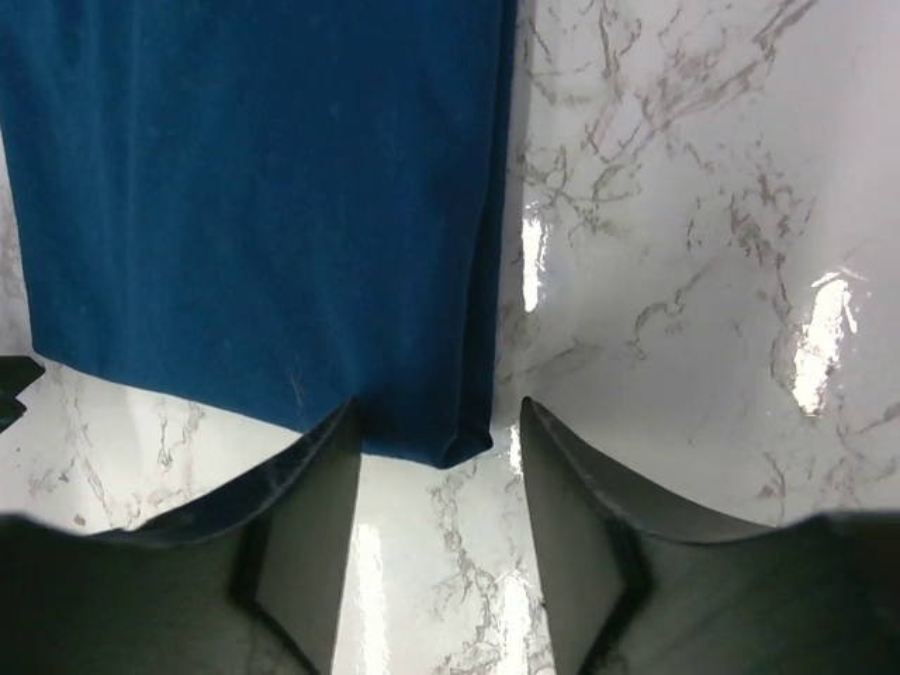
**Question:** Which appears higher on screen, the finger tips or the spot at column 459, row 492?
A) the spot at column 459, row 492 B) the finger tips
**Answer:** B

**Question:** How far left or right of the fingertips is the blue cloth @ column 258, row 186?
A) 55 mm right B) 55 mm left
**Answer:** B

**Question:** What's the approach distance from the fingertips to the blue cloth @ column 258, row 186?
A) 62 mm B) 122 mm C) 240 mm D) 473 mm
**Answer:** A

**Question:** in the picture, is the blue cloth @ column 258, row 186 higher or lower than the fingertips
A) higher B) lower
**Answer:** A

